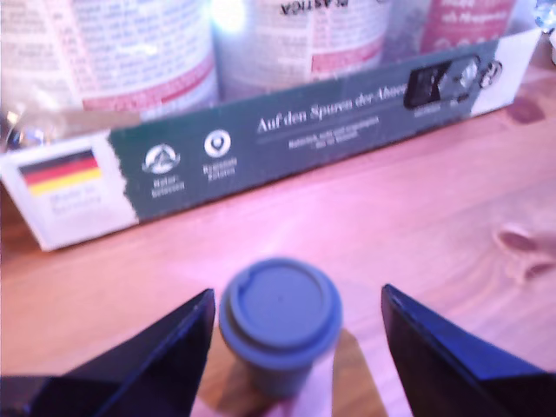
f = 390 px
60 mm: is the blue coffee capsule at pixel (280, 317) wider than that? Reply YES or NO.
NO.
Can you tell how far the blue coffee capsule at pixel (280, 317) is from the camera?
That's 0.108 m.
